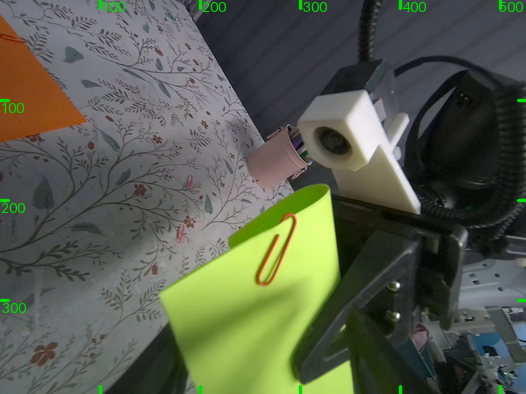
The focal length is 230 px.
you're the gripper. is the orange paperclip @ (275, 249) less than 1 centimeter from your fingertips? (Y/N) N
